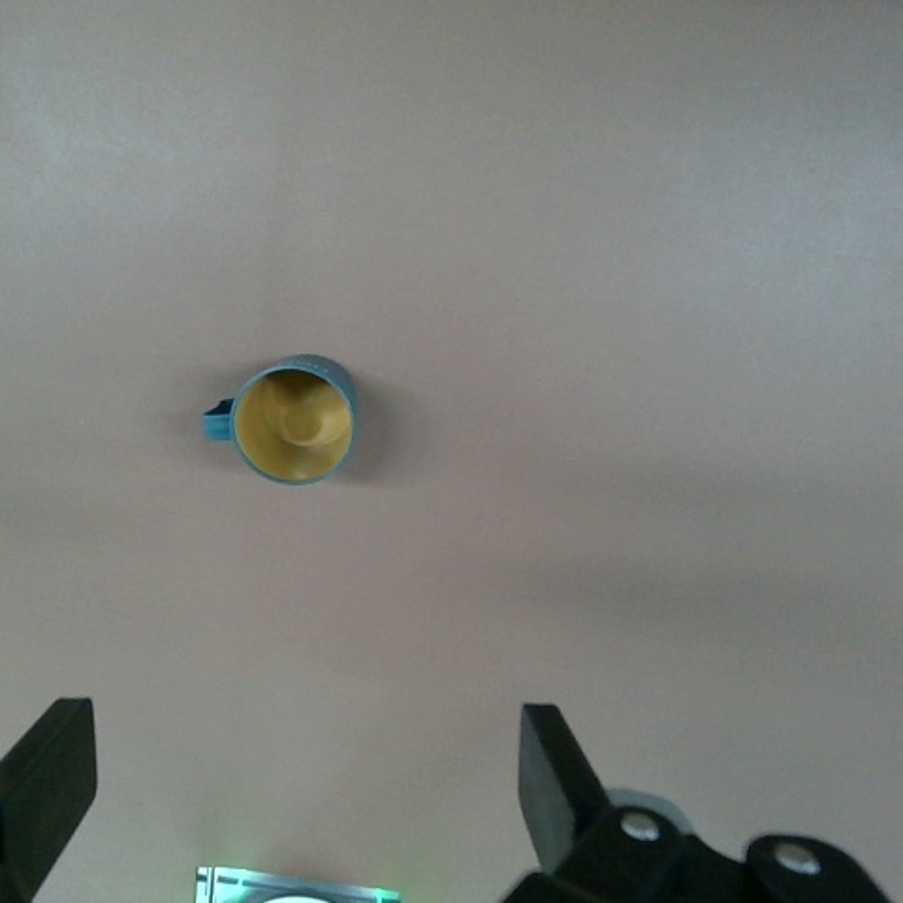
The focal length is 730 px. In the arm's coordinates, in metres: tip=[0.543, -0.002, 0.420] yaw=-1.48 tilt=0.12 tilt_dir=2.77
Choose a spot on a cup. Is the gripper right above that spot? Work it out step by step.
Cup: at (288, 422)
Spot straight below the gripper: (370, 414)
Offset right in the image ≈ -0.065 m
Offset up in the image ≈ -0.006 m
Image right, in the arm's axes = (cos(yaw), sin(yaw)) = (cos(-1.48), sin(-1.48)) = (0.091, -0.996)
Image up, in the arm's axes = (-sin(yaw), cos(yaw)) = (0.996, 0.091)
Move = offset right × image right + offset up × image up = -0.065 × (0.091, -0.996) + (-0.006) × (0.996, 0.091) = (-0.012, 0.064) m
New position = tip + move = (0.543, -0.002) + (-0.012, 0.064) = (0.531, 0.062) m
Length of the move = √((-0.012)² + 0.064²) = 0.065 m
Lined up (within 0.02 m)? 0.065 ≥ 0.02, so no
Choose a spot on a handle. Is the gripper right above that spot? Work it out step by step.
Handle: at (217, 422)
Spot straight below the gripper: (370, 414)
Offset right in the image ≈ -0.102 m
Offset up in the image ≈ 0.008 m
Image right, in the arm's axes = (cos(yaw), sin(yaw)) = (cos(-1.48), sin(-1.48)) = (0.091, -0.996)
Image up, in the arm's axes = (-sin(yaw), cos(yaw)) = (0.996, 0.091)
Move = offset right × image right + offset up × image up = -0.102 × (0.091, -0.996) + 0.008 × (0.996, 0.091) = (-0.001, 0.102) m
New position = tip + move = (0.543, -0.002) + (-0.001, 0.102) = (0.542, 0.100) m
Length of the move = √((-0.001)² + 0.102²) = 0.102 m
Lined up (within 0.02 m)? 0.102 ≥ 0.02, so no
